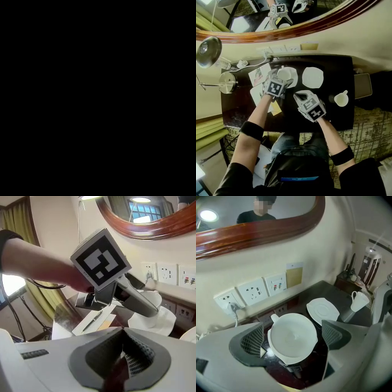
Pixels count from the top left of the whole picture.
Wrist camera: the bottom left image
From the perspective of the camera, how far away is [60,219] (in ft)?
3.016

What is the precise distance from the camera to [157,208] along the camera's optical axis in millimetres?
140

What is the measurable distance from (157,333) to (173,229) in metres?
0.316

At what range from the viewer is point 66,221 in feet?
3.129

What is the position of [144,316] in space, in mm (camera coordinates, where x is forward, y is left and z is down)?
(192, -115, 62)

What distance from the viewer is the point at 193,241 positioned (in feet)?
0.354

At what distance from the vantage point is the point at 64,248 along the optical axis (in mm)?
1078

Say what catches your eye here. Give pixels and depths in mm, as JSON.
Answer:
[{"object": "white saucer", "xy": [162, 321], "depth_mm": 209}]

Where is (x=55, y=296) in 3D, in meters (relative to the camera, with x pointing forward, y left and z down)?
(1.254, 0.625, 0.048)

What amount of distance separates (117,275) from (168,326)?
0.744ft

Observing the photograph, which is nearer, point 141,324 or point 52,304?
point 141,324

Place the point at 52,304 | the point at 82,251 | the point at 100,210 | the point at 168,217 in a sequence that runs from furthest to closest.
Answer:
the point at 52,304 > the point at 100,210 > the point at 168,217 > the point at 82,251

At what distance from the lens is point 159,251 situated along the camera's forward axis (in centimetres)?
23.9

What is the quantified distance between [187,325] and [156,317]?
113 millimetres

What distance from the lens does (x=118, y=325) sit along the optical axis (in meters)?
0.301

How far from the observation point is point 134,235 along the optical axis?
0.287 metres

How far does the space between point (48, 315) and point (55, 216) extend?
144.0cm

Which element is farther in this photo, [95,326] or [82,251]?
[95,326]
